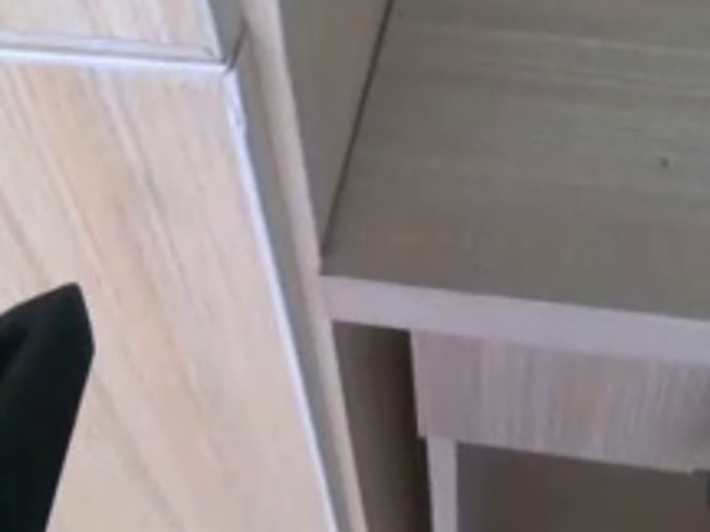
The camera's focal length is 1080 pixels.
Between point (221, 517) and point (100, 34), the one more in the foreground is point (100, 34).
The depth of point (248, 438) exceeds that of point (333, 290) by 7.8 centimeters.
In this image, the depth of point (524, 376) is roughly 42.5 centimeters.
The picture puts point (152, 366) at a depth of 41.7 centimeters.
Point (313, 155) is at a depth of 35.0 centimeters.
